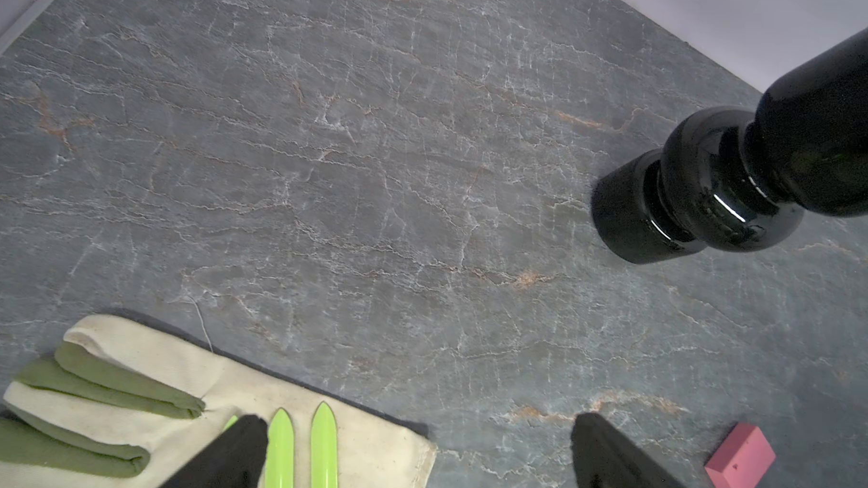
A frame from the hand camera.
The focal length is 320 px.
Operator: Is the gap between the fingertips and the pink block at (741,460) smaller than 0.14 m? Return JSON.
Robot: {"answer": false}
